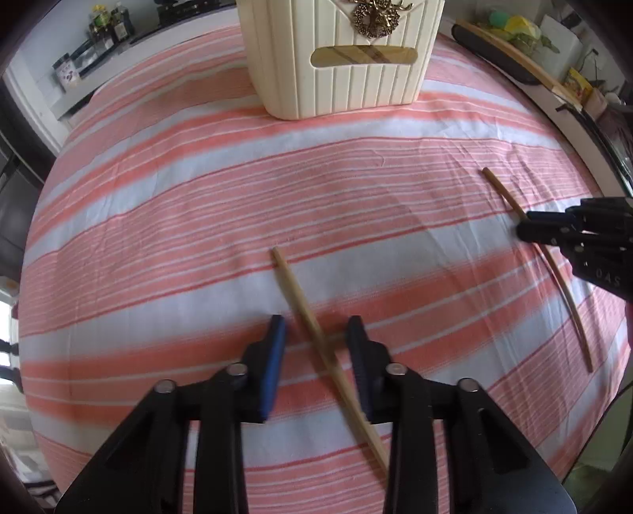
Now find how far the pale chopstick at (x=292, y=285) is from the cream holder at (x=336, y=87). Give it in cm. about 15.8 cm
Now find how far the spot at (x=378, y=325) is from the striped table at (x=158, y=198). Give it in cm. about 17.5 cm
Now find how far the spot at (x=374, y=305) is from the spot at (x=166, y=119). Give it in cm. about 26.0 cm
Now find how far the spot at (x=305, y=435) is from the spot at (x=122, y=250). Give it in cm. about 17.1 cm
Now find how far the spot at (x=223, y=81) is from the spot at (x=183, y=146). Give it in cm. about 12.0 cm
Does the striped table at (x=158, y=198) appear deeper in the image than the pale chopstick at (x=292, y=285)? yes
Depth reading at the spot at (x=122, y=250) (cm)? about 13.8 cm
